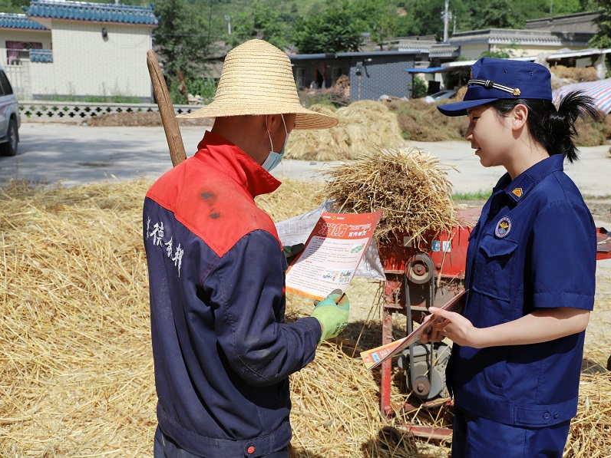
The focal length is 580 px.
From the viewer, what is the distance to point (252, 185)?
1692mm

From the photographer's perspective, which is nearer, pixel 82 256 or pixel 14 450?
pixel 14 450

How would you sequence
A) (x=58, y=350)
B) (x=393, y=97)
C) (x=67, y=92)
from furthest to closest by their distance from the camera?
1. (x=393, y=97)
2. (x=67, y=92)
3. (x=58, y=350)

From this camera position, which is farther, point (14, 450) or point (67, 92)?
point (67, 92)

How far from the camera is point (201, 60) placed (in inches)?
1297

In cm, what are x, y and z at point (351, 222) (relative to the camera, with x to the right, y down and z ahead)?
(19, -3, 246)

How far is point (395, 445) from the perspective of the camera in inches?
126

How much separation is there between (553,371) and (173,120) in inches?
75.2

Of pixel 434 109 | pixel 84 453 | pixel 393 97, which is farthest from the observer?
pixel 393 97

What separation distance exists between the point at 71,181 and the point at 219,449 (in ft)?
30.5

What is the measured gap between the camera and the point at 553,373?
1757 millimetres

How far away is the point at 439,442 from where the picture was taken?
322 centimetres

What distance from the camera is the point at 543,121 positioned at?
5.82 feet

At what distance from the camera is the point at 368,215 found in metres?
2.56

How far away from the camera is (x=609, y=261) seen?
709 centimetres

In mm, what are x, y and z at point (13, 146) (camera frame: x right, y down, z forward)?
(-6592, -1872, 13133)

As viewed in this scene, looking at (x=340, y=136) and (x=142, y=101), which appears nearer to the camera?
(x=340, y=136)

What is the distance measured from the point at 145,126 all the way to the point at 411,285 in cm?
2052

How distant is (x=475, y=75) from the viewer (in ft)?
6.18

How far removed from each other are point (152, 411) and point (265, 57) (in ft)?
8.04

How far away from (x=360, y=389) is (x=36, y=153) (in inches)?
501

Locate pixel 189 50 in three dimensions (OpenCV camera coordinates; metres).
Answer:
(-6.39, -9.90, 32.19)

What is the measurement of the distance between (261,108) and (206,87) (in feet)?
96.2
